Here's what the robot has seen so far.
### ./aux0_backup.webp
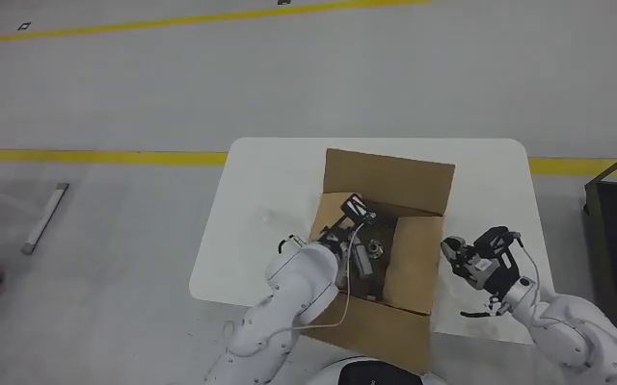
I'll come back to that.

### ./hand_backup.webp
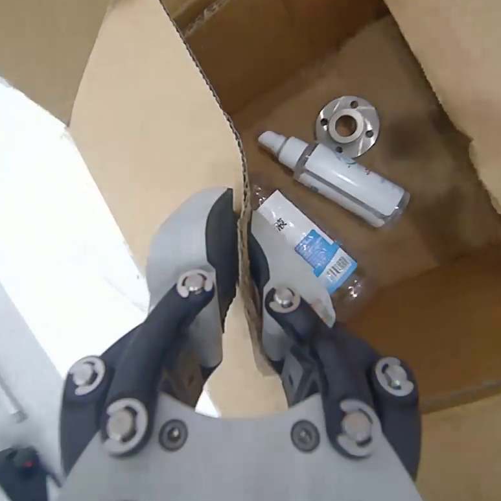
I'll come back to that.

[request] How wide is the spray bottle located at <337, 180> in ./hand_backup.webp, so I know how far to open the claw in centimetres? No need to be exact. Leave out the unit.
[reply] 4
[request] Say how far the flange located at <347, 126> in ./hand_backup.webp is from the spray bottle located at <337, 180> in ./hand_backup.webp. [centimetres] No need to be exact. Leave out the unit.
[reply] 5
